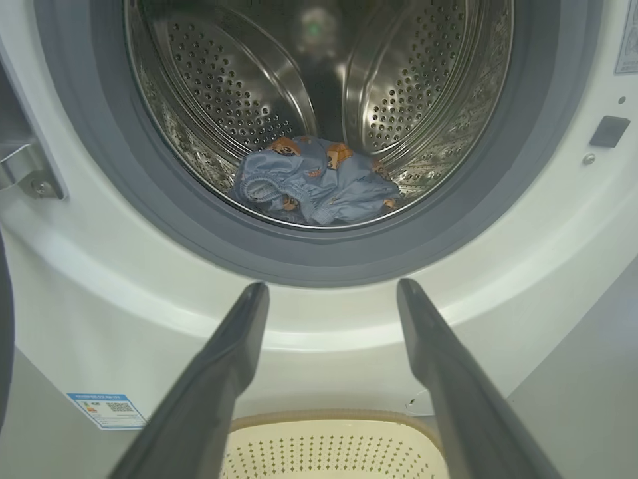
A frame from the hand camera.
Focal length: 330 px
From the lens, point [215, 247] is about 274mm away.
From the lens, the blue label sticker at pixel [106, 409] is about 398mm away.
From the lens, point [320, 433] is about 401mm away.
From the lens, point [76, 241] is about 254mm away.
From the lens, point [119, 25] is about 201mm away.
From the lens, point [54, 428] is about 458mm away.
